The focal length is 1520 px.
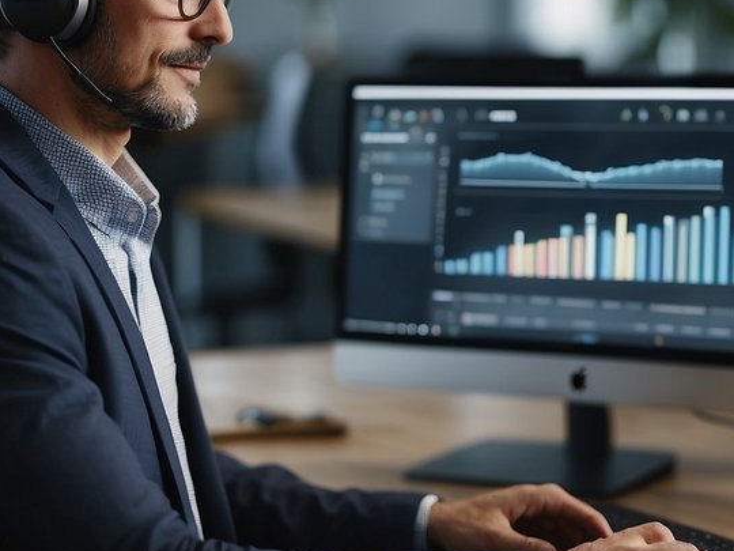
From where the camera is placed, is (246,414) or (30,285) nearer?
(30,285)

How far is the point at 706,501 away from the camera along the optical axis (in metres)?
1.66

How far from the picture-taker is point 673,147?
172 cm

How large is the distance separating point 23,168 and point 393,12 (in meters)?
5.88

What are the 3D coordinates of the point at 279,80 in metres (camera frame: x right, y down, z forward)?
(-0.35, -0.77, 6.06)

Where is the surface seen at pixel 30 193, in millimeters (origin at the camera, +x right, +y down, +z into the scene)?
(-279, -68, 1289)

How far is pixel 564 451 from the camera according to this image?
186 cm

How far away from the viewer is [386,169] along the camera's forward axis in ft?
6.11

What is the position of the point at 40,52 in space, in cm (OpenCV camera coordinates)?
(-29, -20, 138)

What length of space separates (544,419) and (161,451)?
0.91 meters

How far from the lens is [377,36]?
282 inches

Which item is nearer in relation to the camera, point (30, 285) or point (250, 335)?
point (30, 285)

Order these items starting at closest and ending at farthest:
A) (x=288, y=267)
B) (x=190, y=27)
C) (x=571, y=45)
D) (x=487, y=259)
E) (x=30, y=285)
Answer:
(x=30, y=285) → (x=190, y=27) → (x=487, y=259) → (x=288, y=267) → (x=571, y=45)

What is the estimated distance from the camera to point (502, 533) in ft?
4.59

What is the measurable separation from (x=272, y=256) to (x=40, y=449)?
403 cm

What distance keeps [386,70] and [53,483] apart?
20.2 ft

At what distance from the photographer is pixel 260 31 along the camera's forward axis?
22.8ft

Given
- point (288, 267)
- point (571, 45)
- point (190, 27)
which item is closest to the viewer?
point (190, 27)

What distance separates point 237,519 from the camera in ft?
5.05

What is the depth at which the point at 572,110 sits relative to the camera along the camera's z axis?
177 centimetres

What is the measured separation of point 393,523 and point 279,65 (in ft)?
18.1

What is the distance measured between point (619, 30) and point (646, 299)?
4357 millimetres

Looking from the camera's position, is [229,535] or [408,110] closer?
[229,535]
